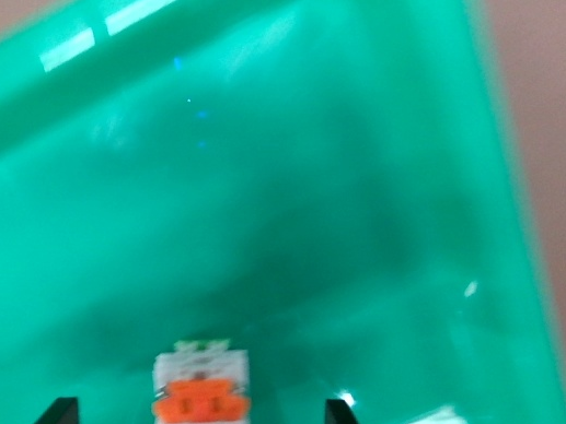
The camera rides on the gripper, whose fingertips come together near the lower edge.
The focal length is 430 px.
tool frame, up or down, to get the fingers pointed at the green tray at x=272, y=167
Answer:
up
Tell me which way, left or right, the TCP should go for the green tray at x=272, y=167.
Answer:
right
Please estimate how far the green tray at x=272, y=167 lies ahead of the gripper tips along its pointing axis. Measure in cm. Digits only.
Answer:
0.7
